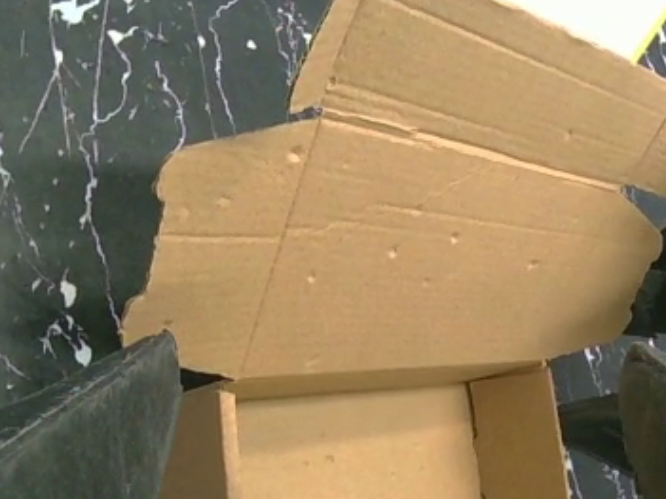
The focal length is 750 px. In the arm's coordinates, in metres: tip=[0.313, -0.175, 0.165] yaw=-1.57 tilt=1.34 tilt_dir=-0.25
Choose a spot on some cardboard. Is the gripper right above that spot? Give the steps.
Cardboard: at (382, 260)
Spot straight below the gripper: (76, 431)
Error right in the picture: about 0.065 m
Error up in the picture: about 0.058 m
Picture right, in the arm's axes = (cos(yaw), sin(yaw)) = (cos(-1.57), sin(-1.57)) = (0.001, -1.000)
Picture up, in the arm's axes = (-sin(yaw), cos(yaw)) = (1.000, 0.001)
Move = error right * picture right + error up * picture up = 0.065 * (0.001, -1.000) + 0.058 * (1.000, 0.001) = (0.058, -0.065) m
Target = tip + move = (0.313, -0.175) + (0.058, -0.065) = (0.371, -0.240) m
Length of the move = sqrt(0.058^2 + (-0.065)^2) = 0.087 m
Lined up (within 0.02 m)? 0.087 >= 0.02, so no
